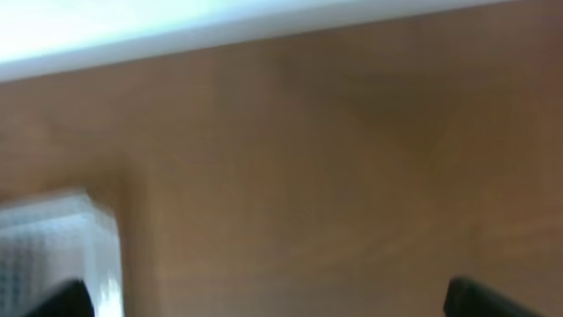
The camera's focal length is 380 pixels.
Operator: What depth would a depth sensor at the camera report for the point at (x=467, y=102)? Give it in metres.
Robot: 0.50 metres
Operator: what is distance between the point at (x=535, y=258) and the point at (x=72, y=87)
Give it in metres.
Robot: 0.64 metres
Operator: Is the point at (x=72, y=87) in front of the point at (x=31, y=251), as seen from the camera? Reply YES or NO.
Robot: NO
